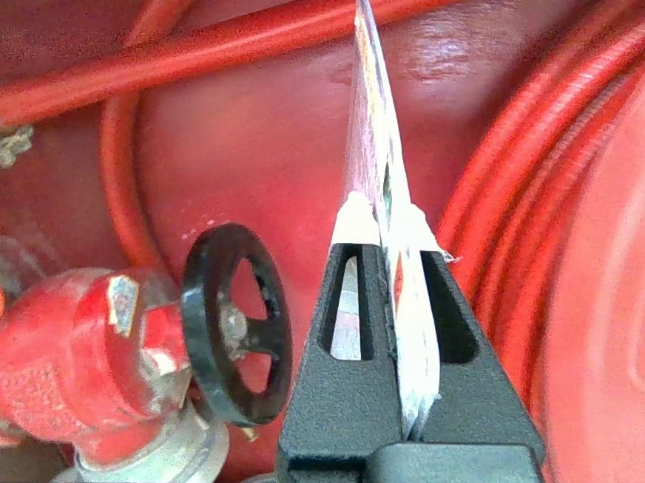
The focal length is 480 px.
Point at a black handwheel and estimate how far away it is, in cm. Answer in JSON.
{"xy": [227, 246], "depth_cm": 25.8}
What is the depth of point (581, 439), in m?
0.22
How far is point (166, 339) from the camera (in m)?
0.26
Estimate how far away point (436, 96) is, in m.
0.30
